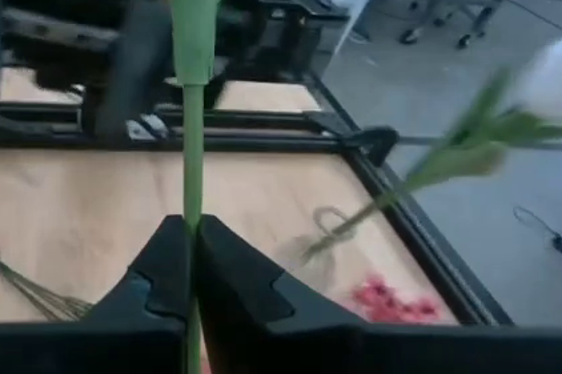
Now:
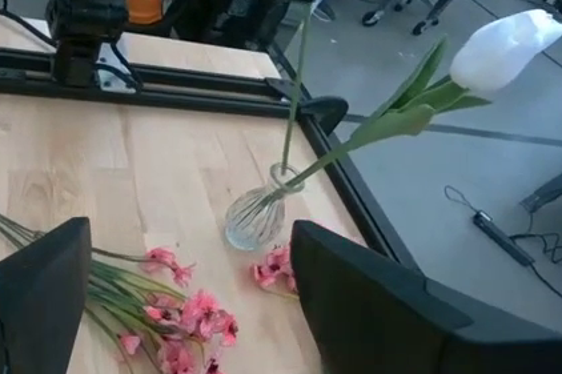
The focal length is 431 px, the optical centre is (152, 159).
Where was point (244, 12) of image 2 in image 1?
[276, 42]
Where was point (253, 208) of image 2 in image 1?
[299, 258]
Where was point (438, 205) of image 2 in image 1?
[509, 229]
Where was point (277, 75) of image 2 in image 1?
[317, 107]
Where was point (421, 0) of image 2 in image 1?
[463, 13]
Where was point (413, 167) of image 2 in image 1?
[474, 188]
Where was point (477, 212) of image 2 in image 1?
[557, 234]
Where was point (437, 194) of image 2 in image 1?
[506, 218]
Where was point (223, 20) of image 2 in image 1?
[254, 52]
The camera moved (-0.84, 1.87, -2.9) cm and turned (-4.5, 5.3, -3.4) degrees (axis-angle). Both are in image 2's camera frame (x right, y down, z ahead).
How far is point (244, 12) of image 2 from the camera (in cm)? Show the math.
Same point in image 1: (276, 42)
Lens distortion: small
Corrected for the turn = (276, 42) rotated by (4.5, -5.3, 3.4) degrees = (244, 14)
Disparity in y = 14 - 12 = 2 px, too small to triangulate
Depth ≈ 217.3 cm
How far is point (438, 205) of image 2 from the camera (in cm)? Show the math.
Same point in image 1: (509, 229)
Lens distortion: small
Corrected for the turn = (509, 229) rotated by (4.5, -5.3, 3.4) degrees = (440, 209)
Disparity in y = 209 - 205 = 4 px, too small to triangulate
Depth ≈ 209.9 cm
